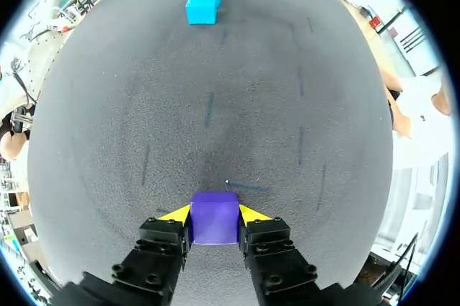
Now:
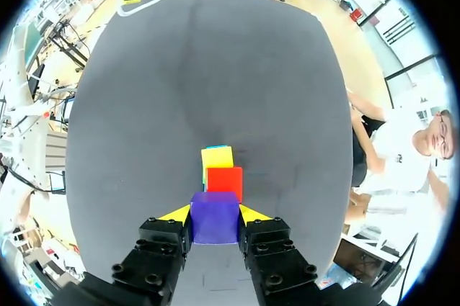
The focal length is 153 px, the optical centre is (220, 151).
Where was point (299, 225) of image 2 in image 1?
[335, 75]
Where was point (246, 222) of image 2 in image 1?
on the gripper
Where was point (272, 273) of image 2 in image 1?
on the gripper
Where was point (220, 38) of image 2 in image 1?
out of view
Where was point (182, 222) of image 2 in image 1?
on the gripper
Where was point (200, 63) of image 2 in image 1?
out of view
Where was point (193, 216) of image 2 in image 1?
on the gripper
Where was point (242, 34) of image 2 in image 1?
out of view
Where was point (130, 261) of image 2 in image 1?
on the gripper
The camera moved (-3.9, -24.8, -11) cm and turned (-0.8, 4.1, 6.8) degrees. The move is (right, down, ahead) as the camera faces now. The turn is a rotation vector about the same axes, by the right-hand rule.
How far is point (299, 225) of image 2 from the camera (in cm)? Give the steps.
In image 1: (335, 75)
Lens distortion: too large to triangulate
Depth by eye ≈ 24.0 cm
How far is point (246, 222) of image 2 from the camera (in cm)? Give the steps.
In image 1: it moves with the camera, so can't triangulate
Depth by eye ≈ 7.5 cm
